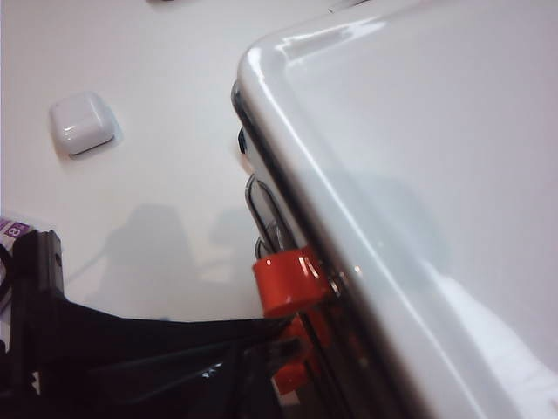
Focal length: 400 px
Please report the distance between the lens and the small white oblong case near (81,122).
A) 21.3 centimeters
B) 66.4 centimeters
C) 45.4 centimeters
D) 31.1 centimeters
D)
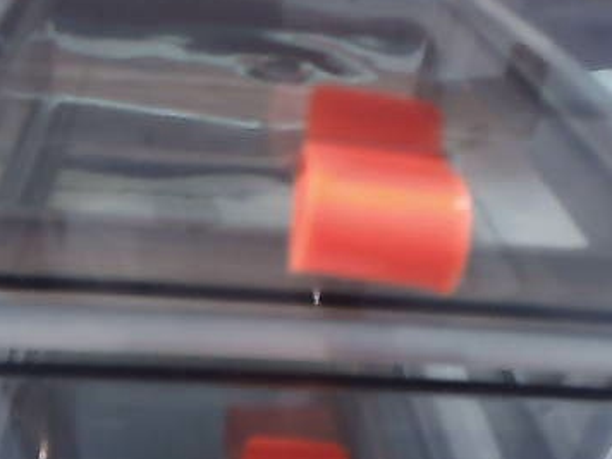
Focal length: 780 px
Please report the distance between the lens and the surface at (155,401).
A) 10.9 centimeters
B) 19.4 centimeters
A)
